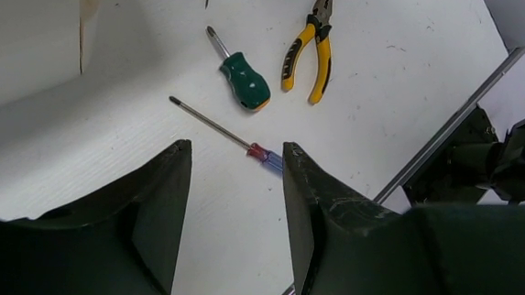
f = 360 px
**With the stubby green-handled screwdriver at 248,84 as the fixed target, is the thin screwdriver at 268,158 moved down or up in the image?**
Up.

**is the thin screwdriver at 268,158 on the left of the claw?**
No.

**moving the gripper 30cm forward: do the fingertips end up past the thin screwdriver at 268,158?**
Yes.

